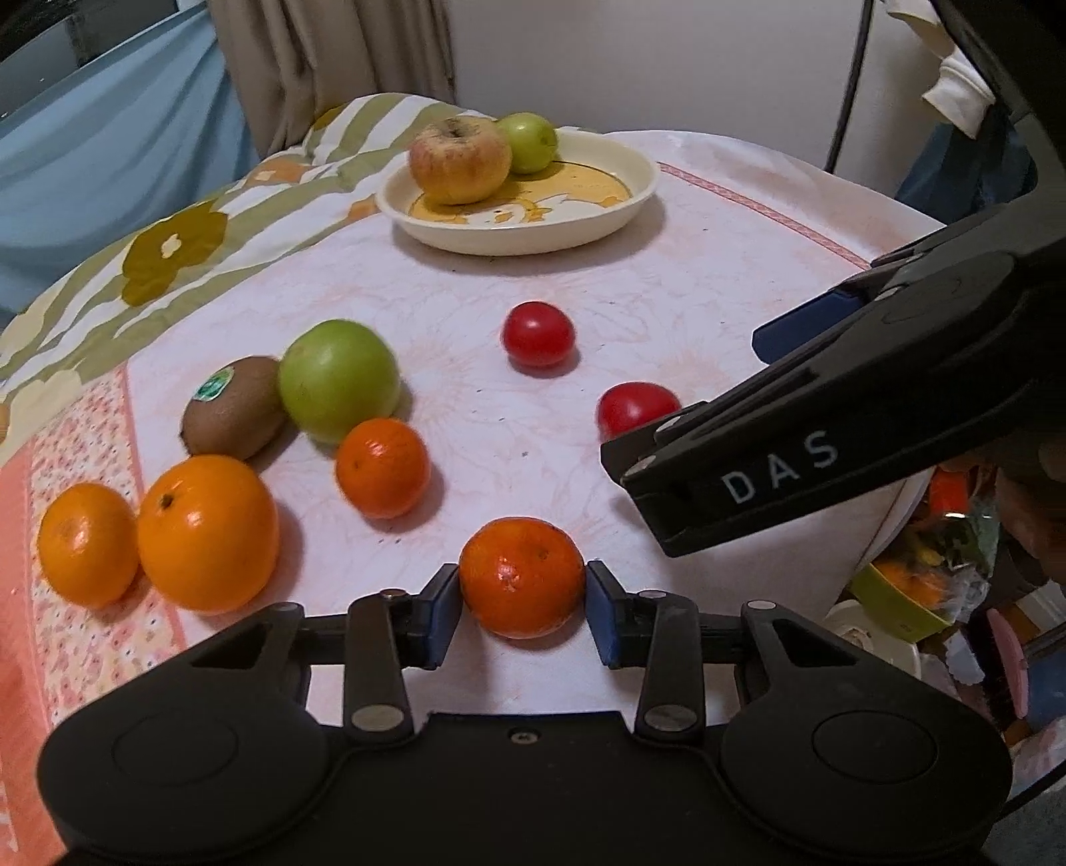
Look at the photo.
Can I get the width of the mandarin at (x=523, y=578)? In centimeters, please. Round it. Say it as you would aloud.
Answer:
Four centimetres
